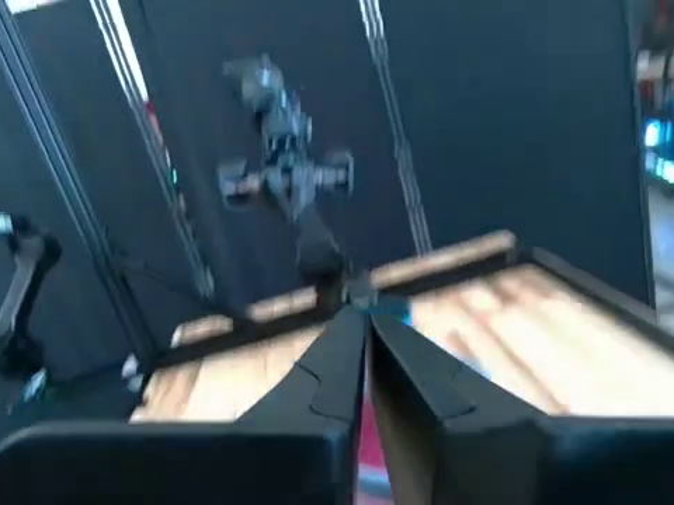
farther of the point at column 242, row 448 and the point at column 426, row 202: point at column 426, row 202
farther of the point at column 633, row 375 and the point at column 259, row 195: point at column 259, row 195
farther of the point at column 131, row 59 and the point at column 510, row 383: point at column 131, row 59
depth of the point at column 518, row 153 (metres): 1.834
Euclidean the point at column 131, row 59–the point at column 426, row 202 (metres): 1.302
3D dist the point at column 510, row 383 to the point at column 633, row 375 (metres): 0.133
